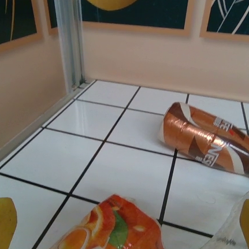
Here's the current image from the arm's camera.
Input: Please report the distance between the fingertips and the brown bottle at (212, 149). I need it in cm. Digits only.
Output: 19.0
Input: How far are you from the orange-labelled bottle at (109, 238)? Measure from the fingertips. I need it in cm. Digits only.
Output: 6.2
